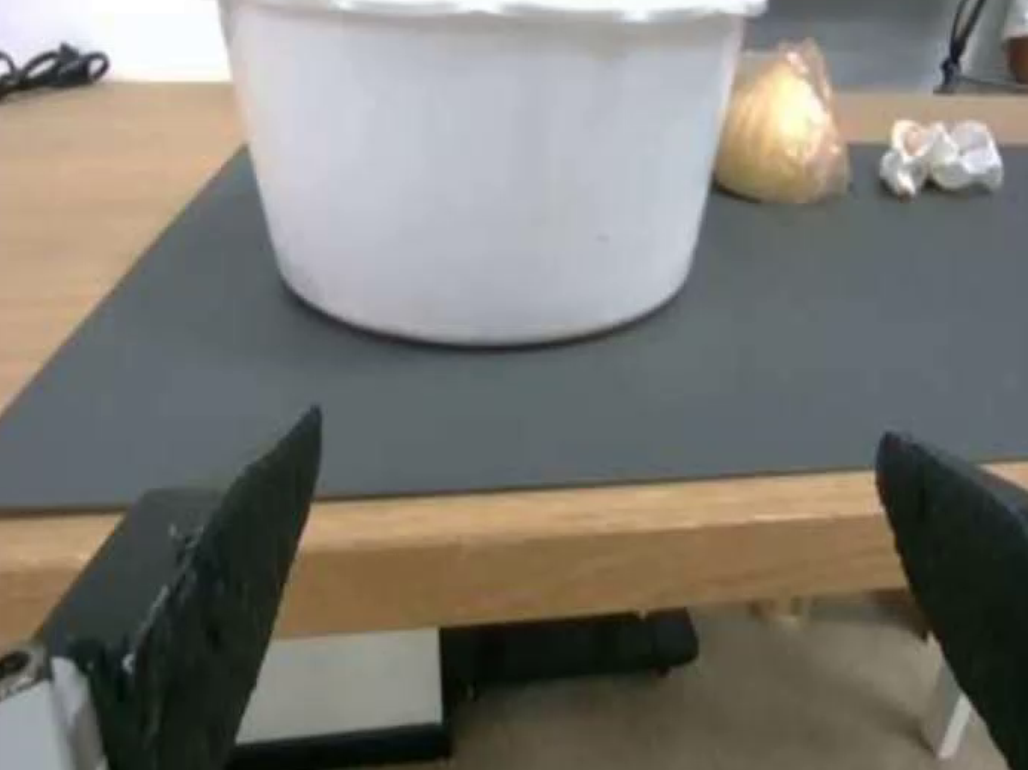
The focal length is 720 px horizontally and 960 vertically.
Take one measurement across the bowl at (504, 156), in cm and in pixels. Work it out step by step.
Physical span ≈ 17.7 cm
Edges: (248, 149), (713, 162)
Apparent span = √((713 - 248)² + (162 - 149)²) = 465 px
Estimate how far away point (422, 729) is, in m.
1.129
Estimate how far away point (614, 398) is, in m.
0.254
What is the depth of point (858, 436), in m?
0.236
